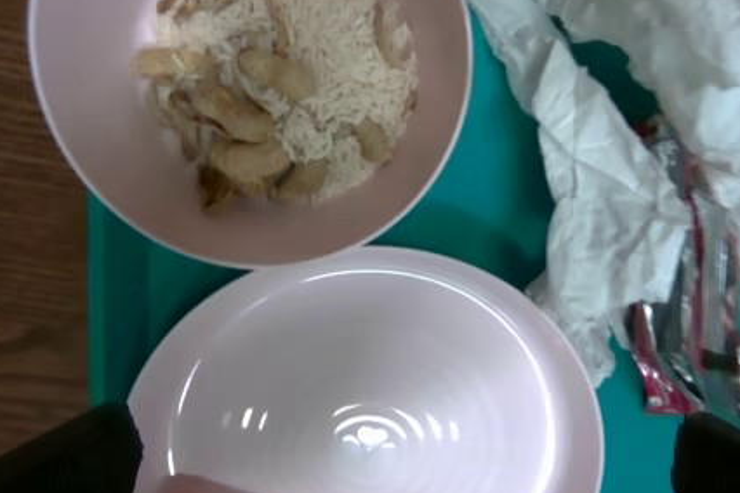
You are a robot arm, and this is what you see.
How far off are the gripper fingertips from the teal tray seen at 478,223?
about 5.2 inches
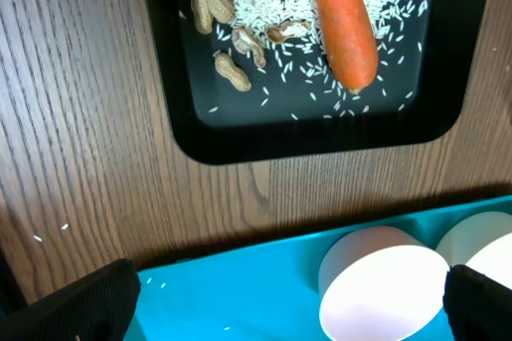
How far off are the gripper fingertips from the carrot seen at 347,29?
about 5.8 inches
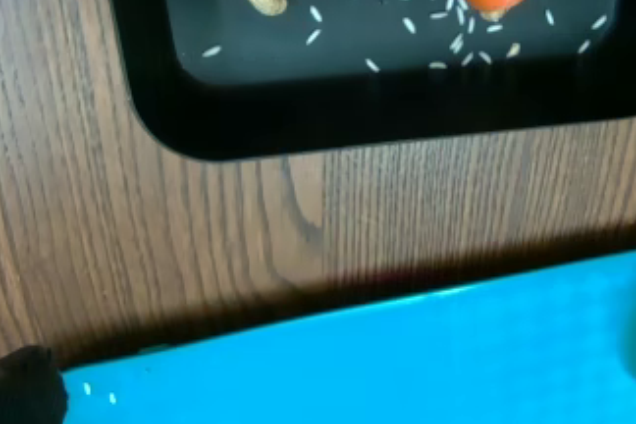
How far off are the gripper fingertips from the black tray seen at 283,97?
about 5.8 inches
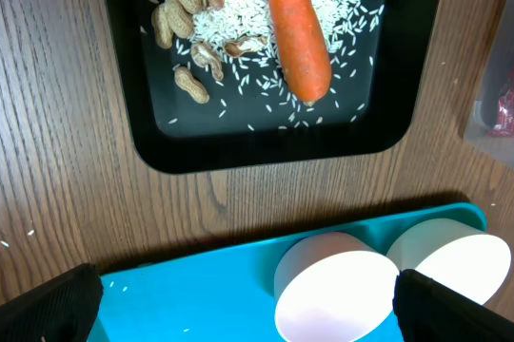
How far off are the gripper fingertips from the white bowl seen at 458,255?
about 10.6 inches
